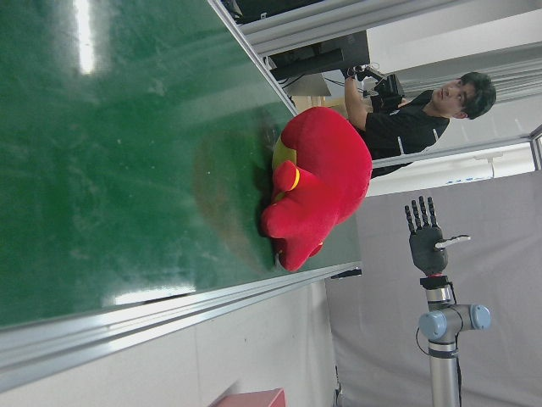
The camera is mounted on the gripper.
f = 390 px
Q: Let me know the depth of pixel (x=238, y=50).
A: Approximately 41.1 centimetres
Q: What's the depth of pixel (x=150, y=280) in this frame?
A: Approximately 20.5 centimetres
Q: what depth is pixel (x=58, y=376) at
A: Approximately 38.0 centimetres
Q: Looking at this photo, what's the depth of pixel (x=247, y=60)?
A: Approximately 44.0 centimetres
